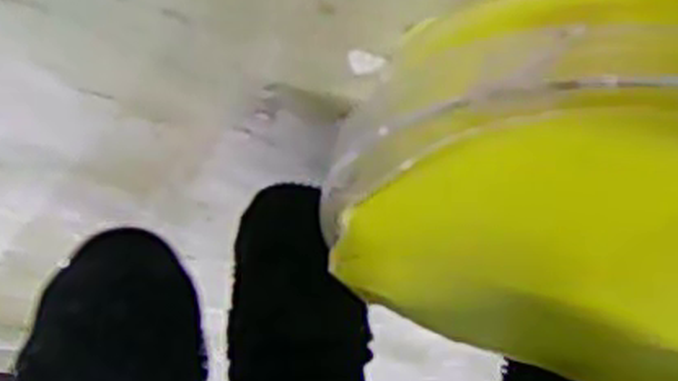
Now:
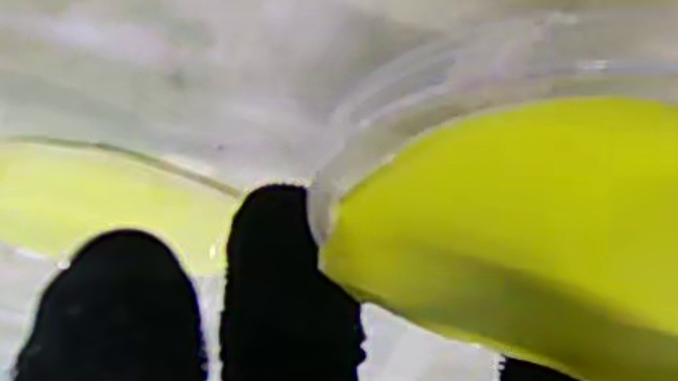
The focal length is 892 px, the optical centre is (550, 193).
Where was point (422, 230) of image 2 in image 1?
moved
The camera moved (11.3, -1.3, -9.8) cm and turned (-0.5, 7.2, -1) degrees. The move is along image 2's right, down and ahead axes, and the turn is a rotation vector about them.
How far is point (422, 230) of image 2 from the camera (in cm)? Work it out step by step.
Match in image 1: it moved, so can't triangulate
Estimated depth ≈ 10.6 cm
